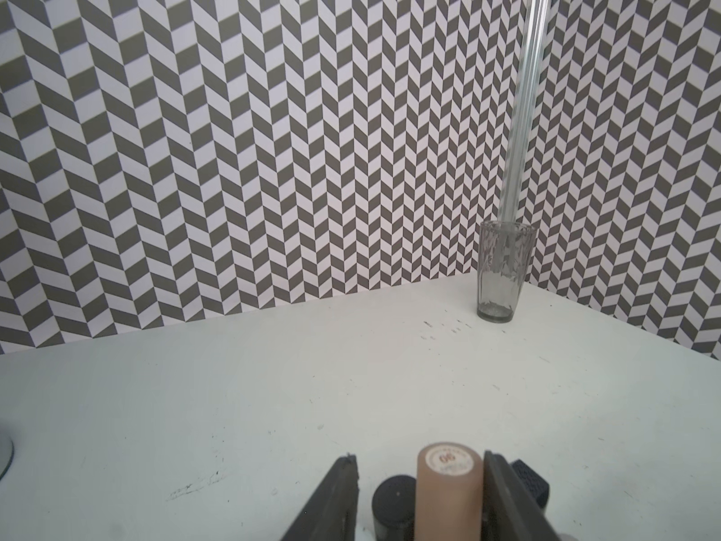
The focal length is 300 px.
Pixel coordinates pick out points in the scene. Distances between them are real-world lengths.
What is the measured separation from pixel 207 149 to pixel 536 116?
1.988 feet

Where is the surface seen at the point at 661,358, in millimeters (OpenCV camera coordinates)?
(398, 108, 338)

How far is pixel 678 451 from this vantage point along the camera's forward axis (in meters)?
0.21

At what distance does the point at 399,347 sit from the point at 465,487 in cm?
31.2

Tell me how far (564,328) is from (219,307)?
53.2cm

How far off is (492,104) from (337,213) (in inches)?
15.05

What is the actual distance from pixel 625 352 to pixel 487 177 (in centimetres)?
42.1

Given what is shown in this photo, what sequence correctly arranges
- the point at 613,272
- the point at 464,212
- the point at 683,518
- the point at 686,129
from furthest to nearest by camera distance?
the point at 464,212
the point at 613,272
the point at 686,129
the point at 683,518

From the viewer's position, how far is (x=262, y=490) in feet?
0.73

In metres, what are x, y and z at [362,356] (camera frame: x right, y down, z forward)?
(0.005, 0.100, 0.366)

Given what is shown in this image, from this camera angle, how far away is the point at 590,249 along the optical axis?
0.53 m

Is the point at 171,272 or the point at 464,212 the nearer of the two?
the point at 171,272

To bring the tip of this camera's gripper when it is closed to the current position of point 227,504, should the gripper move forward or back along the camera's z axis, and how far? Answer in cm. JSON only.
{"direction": "forward", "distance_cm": 12.6}

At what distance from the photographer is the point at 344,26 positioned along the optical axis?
1.541ft

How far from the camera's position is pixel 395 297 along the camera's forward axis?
514mm

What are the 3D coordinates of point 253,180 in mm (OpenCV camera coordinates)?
(-152, -121, 483)

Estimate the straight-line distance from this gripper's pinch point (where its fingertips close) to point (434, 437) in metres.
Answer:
0.18

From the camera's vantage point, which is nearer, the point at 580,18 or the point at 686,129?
the point at 686,129

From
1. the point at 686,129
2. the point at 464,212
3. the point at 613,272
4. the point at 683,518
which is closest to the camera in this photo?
the point at 683,518

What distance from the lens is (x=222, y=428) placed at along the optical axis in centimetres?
27.9

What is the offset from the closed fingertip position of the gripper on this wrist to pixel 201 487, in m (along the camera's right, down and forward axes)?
(-0.128, 0.091, 0.139)

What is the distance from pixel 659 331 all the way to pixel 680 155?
264mm

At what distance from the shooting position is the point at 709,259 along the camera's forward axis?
0.38m

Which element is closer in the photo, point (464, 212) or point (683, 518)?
point (683, 518)

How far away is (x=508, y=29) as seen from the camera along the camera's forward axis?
56.8cm

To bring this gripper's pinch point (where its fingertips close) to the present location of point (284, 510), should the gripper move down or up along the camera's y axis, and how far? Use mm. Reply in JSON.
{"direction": "down", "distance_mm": 97}

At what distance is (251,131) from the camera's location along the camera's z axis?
46.6cm
